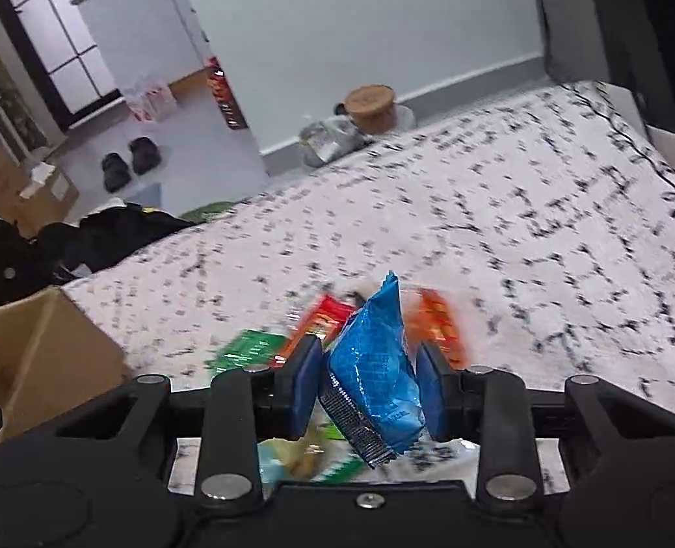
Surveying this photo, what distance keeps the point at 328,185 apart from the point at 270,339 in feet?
0.550

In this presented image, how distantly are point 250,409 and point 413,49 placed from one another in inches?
52.89

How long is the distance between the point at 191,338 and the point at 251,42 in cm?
108.7

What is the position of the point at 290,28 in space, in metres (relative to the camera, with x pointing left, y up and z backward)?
(0.135, 0.650, -1.175)

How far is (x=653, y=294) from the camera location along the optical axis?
216 millimetres

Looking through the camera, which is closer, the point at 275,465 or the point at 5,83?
the point at 275,465

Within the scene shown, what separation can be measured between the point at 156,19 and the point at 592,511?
2.553 metres

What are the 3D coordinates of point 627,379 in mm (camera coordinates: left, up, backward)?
(-126, -50, -183)

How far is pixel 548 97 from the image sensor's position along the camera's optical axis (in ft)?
1.179

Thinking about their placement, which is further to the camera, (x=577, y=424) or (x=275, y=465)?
(x=275, y=465)

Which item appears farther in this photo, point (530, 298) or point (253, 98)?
point (253, 98)

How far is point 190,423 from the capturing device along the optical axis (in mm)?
90

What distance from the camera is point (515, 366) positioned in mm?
227

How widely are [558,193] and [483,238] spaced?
0.062 m

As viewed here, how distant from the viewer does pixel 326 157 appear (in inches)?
46.45

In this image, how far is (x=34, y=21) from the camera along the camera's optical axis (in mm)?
2285

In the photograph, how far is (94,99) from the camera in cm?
271.4

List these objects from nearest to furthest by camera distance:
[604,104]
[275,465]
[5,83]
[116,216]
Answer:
[275,465] → [604,104] → [116,216] → [5,83]

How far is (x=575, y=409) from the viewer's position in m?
0.078

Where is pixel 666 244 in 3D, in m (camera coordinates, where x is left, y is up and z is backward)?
(-0.176, 0.012, -0.218)

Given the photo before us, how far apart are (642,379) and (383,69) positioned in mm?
1258

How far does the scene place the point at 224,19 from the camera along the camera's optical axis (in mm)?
1137

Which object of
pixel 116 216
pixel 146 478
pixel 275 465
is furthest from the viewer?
pixel 116 216
